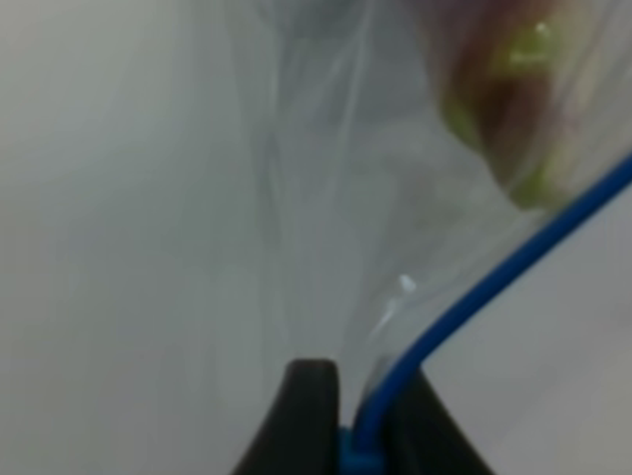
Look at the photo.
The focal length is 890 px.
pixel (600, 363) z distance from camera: 16 cm
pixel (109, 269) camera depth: 22 cm
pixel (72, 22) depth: 24 cm
